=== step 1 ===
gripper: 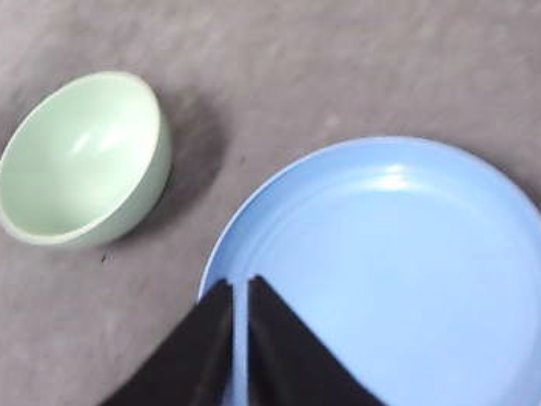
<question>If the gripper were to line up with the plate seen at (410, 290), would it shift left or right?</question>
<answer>right</answer>
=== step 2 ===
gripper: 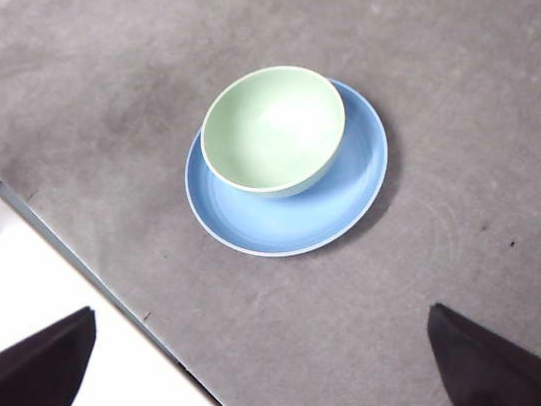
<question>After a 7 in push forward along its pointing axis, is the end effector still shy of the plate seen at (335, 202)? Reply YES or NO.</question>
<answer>YES</answer>
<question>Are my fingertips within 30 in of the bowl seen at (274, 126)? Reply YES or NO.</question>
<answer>YES</answer>
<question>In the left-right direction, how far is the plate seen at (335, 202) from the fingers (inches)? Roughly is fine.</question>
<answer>right: 3</answer>
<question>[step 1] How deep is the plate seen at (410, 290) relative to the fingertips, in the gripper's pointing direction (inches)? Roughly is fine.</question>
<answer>9</answer>
